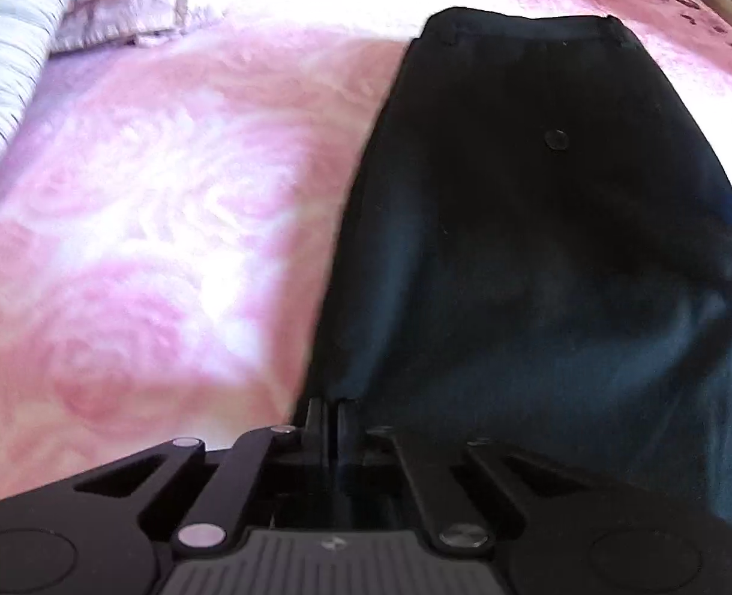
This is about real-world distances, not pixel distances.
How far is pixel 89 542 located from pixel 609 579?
0.248 feet

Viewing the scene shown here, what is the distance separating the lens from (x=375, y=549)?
2.29 inches

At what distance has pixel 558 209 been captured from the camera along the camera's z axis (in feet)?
0.66

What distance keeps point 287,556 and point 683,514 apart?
0.224ft

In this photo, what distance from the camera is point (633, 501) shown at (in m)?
0.06

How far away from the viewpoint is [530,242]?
19.3 centimetres

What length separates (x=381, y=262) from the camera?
0.19 meters

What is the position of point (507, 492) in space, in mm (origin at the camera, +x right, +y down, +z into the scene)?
(26, 35, 72)

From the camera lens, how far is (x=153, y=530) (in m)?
0.06

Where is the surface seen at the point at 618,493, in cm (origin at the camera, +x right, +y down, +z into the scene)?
(4.7, 3.5, 6.6)

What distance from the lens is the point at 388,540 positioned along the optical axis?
0.198 ft

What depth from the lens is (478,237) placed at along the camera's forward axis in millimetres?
195

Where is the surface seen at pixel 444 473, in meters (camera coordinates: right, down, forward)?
(0.016, 0.034, 0.082)

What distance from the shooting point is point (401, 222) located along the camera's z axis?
198 millimetres

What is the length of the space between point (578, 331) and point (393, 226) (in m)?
0.09

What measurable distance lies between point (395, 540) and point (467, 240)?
0.15 m
